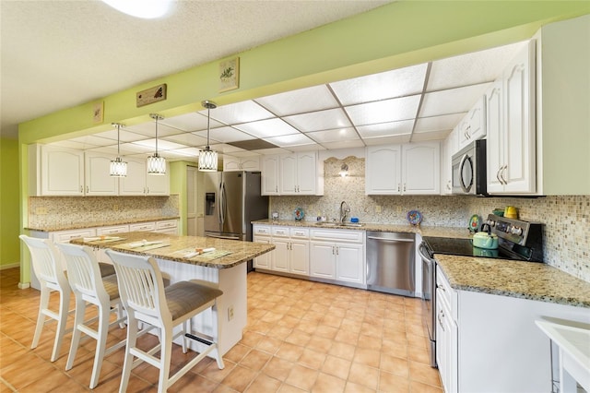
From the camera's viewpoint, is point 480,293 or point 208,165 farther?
point 208,165

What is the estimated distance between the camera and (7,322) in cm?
244

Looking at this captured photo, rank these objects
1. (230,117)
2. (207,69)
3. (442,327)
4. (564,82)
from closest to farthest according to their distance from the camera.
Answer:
(564,82) → (442,327) → (207,69) → (230,117)

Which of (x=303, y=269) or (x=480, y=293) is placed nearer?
(x=480, y=293)

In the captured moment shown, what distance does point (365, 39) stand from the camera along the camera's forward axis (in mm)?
1309

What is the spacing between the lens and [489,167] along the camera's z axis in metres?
1.60

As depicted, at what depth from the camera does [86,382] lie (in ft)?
5.39

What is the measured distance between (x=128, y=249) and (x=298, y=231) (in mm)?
2283

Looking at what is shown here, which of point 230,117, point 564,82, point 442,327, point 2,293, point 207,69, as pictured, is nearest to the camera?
point 564,82

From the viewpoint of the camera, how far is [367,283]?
3.25 metres

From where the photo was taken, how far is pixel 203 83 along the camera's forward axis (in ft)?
5.95

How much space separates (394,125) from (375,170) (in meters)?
1.10

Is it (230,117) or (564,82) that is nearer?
(564,82)

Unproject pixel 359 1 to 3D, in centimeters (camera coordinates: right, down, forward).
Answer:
(35, -104, 123)

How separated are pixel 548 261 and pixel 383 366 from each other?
4.45ft

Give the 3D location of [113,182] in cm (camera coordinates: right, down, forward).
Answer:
(-336, -26, 429)

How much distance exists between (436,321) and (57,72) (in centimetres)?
363

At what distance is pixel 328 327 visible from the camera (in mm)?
2340

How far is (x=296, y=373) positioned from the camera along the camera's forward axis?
1743mm

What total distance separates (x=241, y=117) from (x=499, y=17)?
1.90 meters

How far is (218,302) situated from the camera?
1839 mm

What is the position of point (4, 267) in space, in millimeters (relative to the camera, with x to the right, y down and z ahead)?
(-5166, 1253, 4113)

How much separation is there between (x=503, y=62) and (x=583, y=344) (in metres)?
1.41
